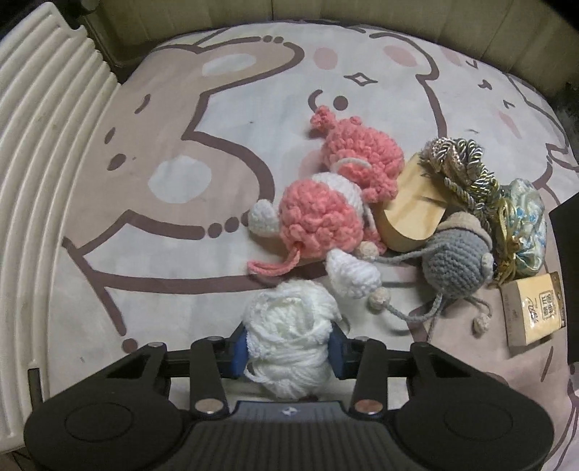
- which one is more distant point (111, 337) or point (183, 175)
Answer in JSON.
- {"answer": "point (183, 175)"}
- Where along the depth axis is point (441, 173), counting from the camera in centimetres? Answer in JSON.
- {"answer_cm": 17.1}
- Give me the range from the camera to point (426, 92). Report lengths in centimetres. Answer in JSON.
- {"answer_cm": 23.5}
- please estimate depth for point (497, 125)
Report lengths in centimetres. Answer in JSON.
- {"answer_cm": 23.0}
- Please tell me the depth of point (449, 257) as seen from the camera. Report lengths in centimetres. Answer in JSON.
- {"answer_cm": 14.6}
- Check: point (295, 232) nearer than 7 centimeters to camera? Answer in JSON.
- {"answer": false}
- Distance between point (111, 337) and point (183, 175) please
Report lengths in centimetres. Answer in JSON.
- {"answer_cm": 15.1}
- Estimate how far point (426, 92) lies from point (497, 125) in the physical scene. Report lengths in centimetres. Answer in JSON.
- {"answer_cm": 10.7}
